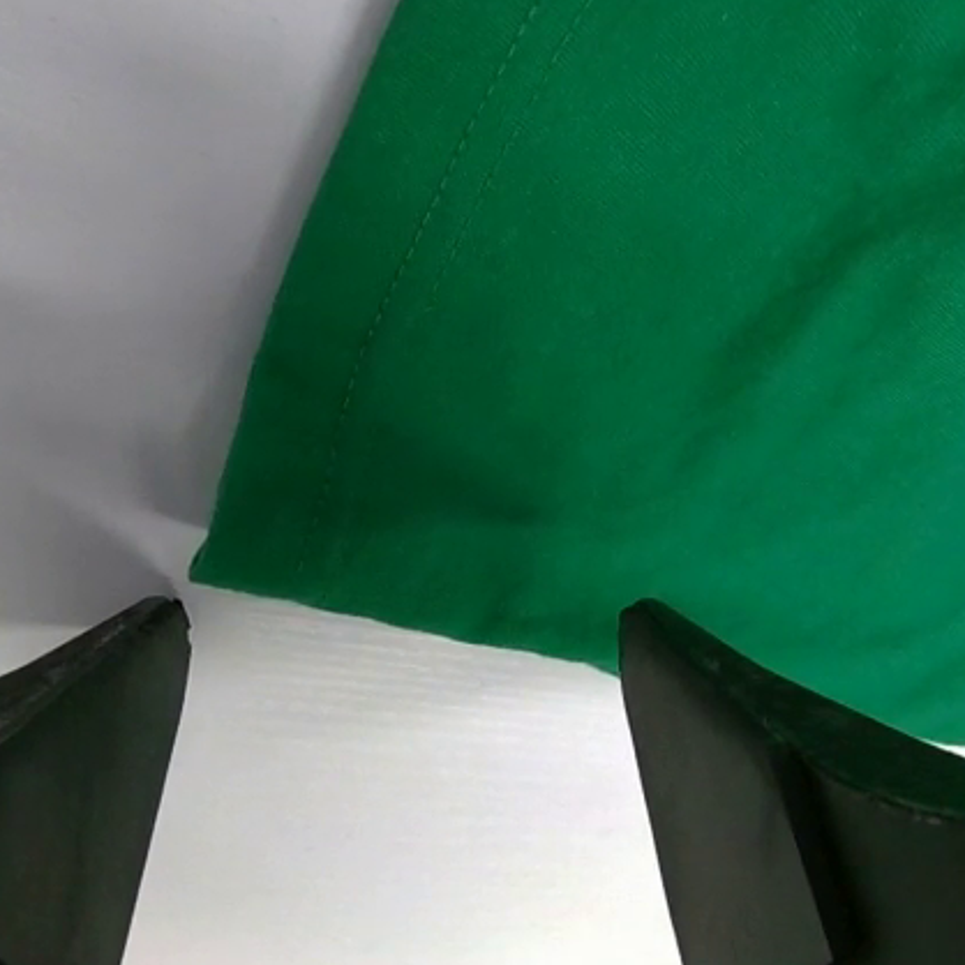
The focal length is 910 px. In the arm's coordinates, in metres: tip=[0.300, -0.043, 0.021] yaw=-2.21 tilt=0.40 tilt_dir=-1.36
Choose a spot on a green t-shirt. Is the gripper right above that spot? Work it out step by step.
Green t-shirt: at (726, 287)
Where the gripper would land: (394, 588)
Error right in the image ≈ 0.054 m
Error up in the image ≈ 0.048 m
Image right, in the arm's axes = (cos(yaw), sin(yaw)) = (cos(-2.21), sin(-2.21)) = (-0.597, -0.803)
Image up, in the arm's axes = (-sin(yaw), cos(yaw)) = (0.803, -0.597)
Move = error right * image right + error up * image up = 0.054 * (-0.597, -0.803) + 0.048 * (0.803, -0.597) = (0.006, -0.072) m
Goal = tip + move = (0.300, -0.043) + (0.006, -0.072) = (0.306, -0.115) m
Length of the move = sqrt(0.006^2 + (-0.072)^2) = 0.072 m
Lined up (within 0.02 m)? 0.072 >= 0.02, so no
